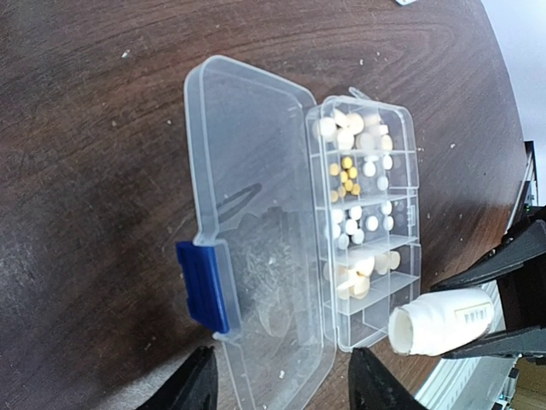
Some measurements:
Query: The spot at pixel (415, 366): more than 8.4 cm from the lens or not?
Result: Yes.
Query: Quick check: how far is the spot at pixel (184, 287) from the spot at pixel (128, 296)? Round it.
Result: 2 cm.
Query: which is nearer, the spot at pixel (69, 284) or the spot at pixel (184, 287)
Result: The spot at pixel (69, 284).
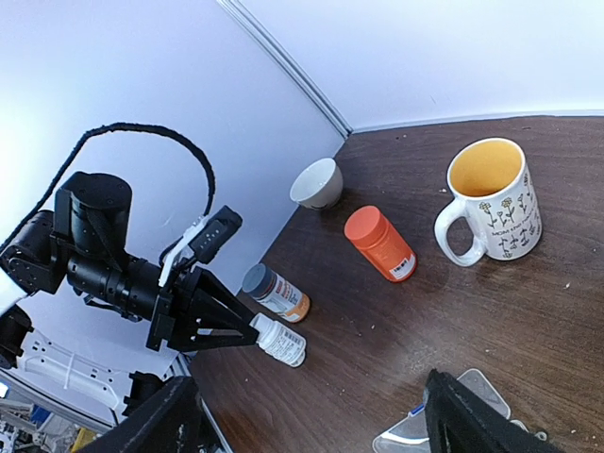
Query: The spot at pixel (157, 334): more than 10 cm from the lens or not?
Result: Yes.
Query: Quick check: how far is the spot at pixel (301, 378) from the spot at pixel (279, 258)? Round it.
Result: 29 cm.
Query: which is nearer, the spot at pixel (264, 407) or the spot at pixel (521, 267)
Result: The spot at pixel (521, 267).
